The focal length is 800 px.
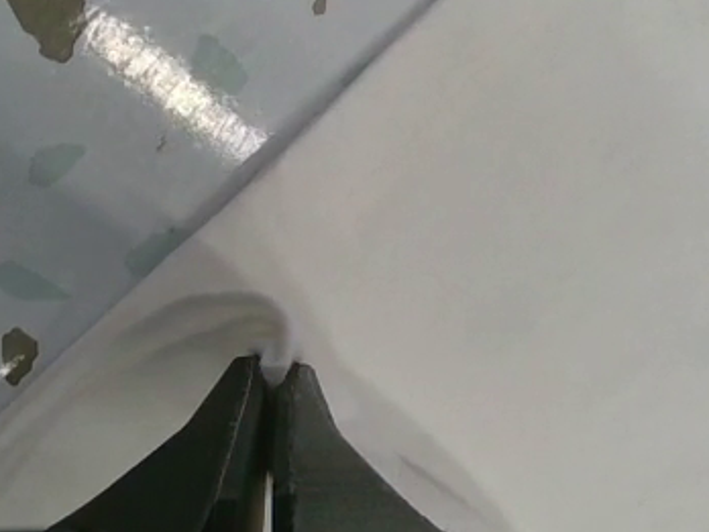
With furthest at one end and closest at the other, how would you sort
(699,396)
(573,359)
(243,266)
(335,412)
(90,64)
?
(699,396)
(573,359)
(335,412)
(243,266)
(90,64)

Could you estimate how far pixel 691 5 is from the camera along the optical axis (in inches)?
8.04

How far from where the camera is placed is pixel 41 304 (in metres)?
0.160

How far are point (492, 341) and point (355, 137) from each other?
7.0cm

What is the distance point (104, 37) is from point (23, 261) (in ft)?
0.155

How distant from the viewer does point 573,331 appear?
223 mm

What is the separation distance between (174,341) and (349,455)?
86 mm

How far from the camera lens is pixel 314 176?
17.6cm

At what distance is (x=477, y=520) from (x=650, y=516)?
0.227 ft

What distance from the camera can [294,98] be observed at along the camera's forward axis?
16.8 cm

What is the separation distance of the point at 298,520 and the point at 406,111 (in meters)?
0.120

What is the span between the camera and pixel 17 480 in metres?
0.169

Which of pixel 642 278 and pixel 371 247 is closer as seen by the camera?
pixel 371 247

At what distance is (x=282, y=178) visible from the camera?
0.567 ft

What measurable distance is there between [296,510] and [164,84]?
0.102 metres

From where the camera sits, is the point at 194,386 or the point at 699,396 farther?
the point at 699,396

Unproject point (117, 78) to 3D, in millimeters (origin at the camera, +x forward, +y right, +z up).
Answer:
(152, -46, 37)

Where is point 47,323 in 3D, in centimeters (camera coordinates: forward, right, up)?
(16.1, -6.3, -1.2)

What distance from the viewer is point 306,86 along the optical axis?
16.9cm

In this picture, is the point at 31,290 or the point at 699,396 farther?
the point at 699,396

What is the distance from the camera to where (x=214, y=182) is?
16.7 centimetres

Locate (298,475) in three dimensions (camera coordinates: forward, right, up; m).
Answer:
(0.090, -0.006, -0.024)

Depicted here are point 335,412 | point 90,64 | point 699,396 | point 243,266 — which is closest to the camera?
point 90,64
